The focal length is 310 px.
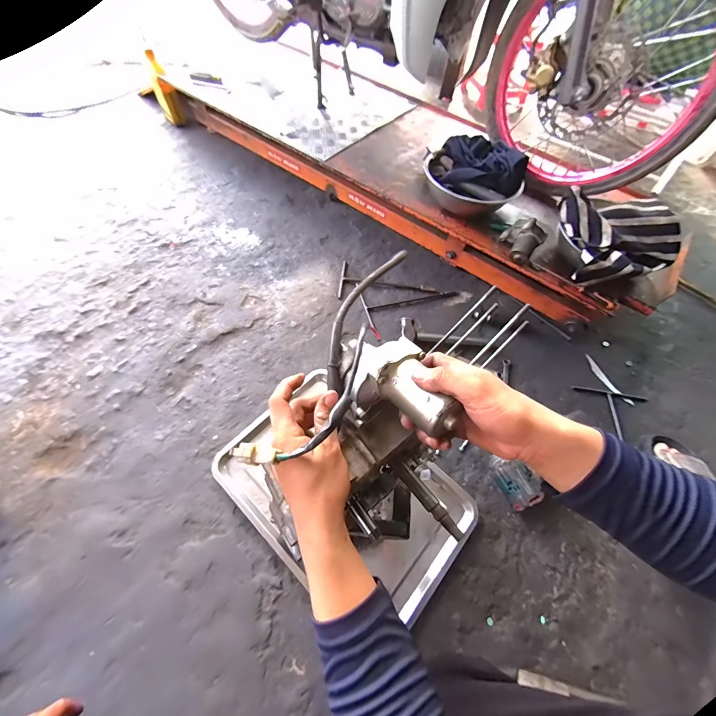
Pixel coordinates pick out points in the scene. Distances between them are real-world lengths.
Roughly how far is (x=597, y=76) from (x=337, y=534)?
1069 millimetres

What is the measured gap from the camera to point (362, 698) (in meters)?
0.24

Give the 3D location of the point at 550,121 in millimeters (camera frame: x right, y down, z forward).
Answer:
(504, -621, 811)

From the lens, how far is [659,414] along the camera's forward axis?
80.2 cm

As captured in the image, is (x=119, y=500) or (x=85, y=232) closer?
(x=119, y=500)

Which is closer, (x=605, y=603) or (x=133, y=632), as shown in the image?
(x=133, y=632)

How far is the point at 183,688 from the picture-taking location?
509mm

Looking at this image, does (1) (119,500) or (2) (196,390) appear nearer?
(1) (119,500)

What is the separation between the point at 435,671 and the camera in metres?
0.38

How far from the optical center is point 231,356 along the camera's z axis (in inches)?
32.24

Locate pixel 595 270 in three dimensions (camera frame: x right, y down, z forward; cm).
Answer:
(54.4, -20.1, 70.9)

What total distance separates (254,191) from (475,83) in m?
1.33

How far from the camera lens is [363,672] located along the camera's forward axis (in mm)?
246

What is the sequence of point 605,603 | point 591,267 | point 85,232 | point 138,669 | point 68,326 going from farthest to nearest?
point 85,232 → point 68,326 → point 591,267 → point 605,603 → point 138,669

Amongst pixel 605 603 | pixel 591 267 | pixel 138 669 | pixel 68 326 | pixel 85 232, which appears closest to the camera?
pixel 138 669

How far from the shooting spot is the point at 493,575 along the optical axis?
616 millimetres

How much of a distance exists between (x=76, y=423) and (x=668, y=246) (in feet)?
4.67

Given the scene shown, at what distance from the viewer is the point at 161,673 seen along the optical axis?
1.692 ft

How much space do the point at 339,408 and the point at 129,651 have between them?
2.120 feet

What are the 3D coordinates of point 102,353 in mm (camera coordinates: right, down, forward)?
(-659, -13, 800)

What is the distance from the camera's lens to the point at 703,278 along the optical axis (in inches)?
43.16

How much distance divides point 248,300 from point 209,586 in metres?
0.68

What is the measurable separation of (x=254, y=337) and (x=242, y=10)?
128.4 cm
